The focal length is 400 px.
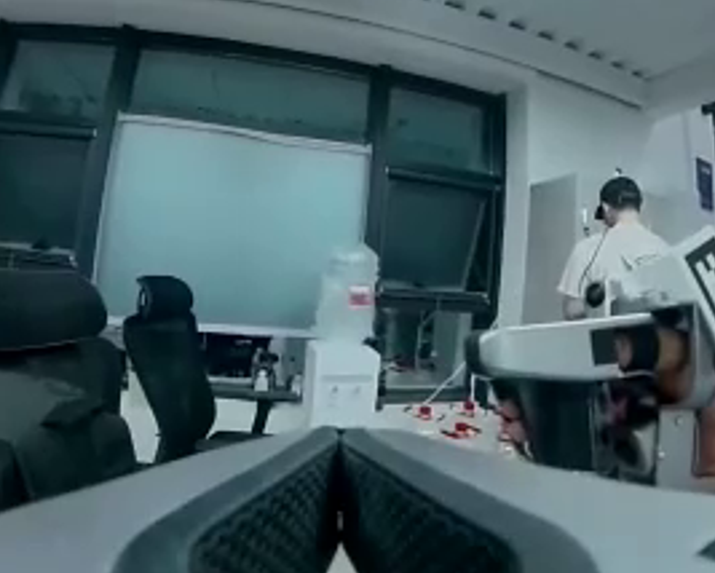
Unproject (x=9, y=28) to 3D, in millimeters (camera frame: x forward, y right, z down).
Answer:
(1787, -2300, -1659)

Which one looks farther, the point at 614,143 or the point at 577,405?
the point at 614,143

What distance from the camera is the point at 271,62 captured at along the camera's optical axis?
236.1 centimetres

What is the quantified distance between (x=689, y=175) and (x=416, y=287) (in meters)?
2.74

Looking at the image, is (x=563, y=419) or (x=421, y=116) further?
(x=421, y=116)

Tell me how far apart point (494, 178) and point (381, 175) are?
848 millimetres

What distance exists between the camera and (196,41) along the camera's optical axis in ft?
7.16

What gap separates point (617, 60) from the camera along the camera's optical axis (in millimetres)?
2483

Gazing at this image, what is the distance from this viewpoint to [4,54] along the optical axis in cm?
183.6

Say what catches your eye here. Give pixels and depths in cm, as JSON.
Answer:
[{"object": "chair", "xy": [12, 394], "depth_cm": 60.9}]

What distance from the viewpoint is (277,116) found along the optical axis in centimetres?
246.7

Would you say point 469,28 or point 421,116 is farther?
point 421,116

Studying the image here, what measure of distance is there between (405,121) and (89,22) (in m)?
2.24

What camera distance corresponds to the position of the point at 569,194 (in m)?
2.12

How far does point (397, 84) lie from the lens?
8.478 feet

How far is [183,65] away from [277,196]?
1105 millimetres

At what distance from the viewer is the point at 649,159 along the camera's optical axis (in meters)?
2.83

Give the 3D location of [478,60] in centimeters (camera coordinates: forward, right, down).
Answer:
(233.8, 80.7, -144.6)
